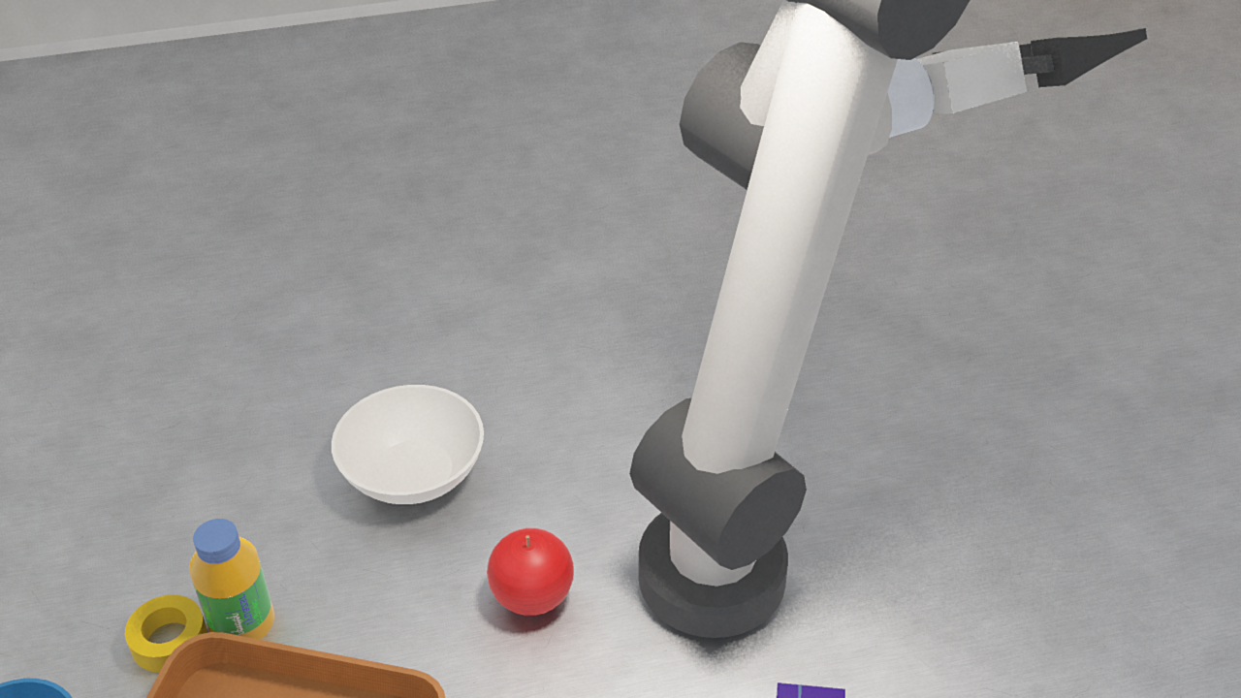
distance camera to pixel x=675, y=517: 99.8 cm.
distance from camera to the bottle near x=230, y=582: 100.4 cm.
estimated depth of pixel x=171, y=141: 151.9 cm.
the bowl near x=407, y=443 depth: 119.2 cm.
